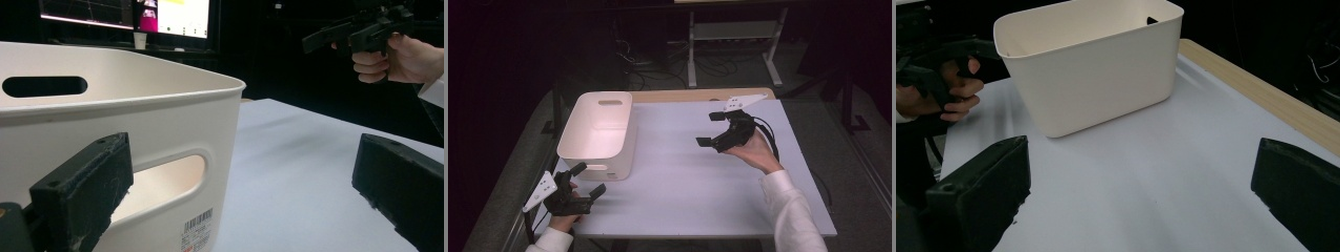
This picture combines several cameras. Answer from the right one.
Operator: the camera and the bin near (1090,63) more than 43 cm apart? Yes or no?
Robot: No
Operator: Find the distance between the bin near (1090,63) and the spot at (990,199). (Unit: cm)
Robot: Roughly 25 cm
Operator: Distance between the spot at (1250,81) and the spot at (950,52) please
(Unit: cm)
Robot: Roughly 53 cm
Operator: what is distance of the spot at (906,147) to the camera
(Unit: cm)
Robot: Roughly 40 cm
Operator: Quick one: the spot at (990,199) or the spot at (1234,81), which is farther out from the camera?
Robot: The spot at (1234,81)
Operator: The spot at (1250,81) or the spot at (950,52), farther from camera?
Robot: The spot at (1250,81)
